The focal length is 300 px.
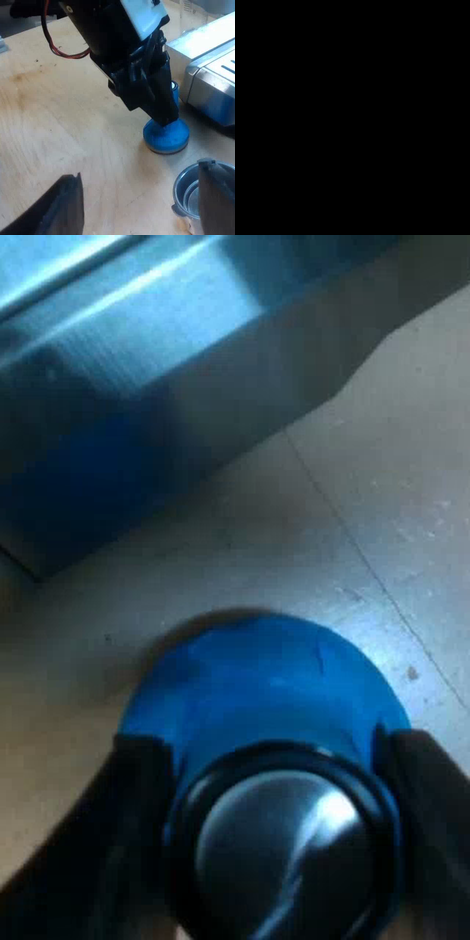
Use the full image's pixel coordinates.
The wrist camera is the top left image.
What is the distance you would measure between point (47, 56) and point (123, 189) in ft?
0.947

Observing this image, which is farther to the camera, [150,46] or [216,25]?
[216,25]

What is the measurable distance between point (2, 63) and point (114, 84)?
1.106ft

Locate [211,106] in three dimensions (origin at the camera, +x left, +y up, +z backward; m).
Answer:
(-0.102, 0.012, -0.318)

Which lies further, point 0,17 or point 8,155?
point 0,17

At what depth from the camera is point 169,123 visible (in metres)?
0.297

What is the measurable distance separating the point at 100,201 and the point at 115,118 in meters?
0.115

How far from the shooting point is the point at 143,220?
26.4cm

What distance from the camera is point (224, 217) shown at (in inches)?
3.60

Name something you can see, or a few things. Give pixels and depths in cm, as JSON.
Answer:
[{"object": "table", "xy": [47, 108], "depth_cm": 39.6}, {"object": "metal holder", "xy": [194, 191], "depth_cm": 26.0}, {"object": "tamper", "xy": [167, 137], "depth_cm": 30.4}]

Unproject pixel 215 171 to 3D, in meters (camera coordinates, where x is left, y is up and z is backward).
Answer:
(-0.035, -0.019, -0.105)

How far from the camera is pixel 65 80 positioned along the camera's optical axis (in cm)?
44.0

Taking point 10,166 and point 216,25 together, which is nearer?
point 10,166

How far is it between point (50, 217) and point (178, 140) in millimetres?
236

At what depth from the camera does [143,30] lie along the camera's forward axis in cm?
22.9

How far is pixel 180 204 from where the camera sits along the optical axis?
247 millimetres

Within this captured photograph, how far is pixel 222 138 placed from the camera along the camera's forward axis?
12.72 inches

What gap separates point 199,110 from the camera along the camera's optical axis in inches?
13.20
